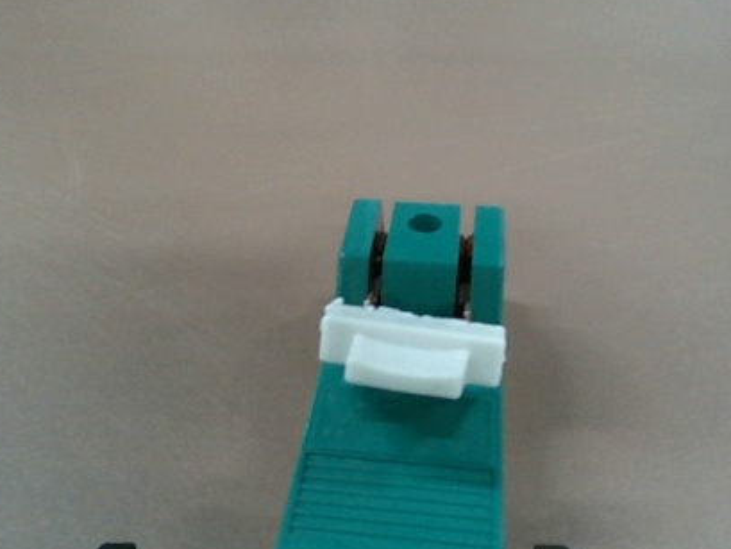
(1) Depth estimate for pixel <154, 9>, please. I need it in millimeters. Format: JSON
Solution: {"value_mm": 482}
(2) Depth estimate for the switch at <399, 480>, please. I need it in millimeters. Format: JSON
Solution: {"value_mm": 137}
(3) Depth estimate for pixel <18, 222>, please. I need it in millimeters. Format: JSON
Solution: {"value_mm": 276}
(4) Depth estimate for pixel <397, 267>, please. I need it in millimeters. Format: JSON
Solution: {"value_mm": 168}
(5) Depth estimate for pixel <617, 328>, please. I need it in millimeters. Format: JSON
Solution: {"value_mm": 216}
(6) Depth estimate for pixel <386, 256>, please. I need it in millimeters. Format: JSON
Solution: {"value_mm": 169}
